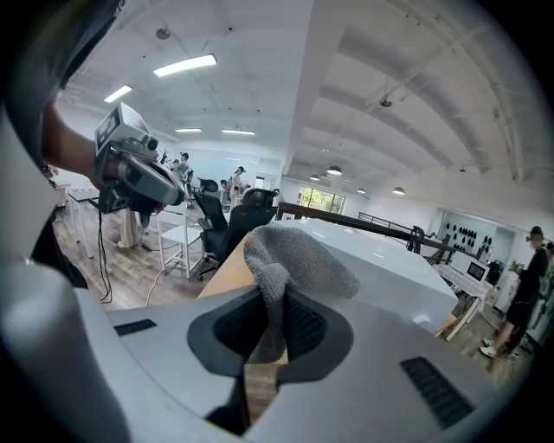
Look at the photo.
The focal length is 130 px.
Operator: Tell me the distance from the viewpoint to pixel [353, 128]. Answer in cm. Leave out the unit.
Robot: 320.3
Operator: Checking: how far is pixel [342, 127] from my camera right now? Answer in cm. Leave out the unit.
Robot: 336.3
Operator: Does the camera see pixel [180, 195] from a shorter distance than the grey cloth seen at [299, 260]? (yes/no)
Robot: No.
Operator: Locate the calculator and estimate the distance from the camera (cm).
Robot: No calculator in view.
